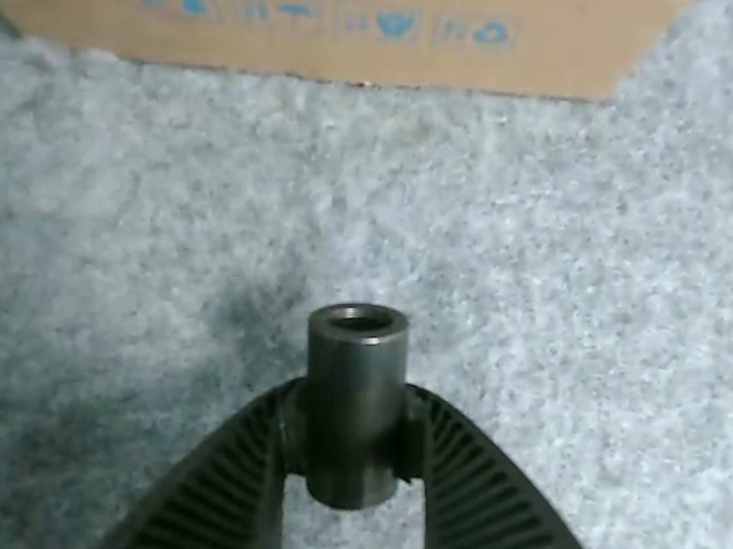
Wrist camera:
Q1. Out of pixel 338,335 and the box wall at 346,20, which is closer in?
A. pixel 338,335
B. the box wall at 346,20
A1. A

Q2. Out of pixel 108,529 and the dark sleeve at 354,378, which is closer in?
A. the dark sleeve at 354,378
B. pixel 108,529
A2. A

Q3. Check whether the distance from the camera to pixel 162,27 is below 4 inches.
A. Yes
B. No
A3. B

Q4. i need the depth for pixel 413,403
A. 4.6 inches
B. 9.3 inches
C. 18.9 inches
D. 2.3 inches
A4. A

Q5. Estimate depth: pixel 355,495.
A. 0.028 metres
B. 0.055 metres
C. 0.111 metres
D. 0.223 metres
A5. C

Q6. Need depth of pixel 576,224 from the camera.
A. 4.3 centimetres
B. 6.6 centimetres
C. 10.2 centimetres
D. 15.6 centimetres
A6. D

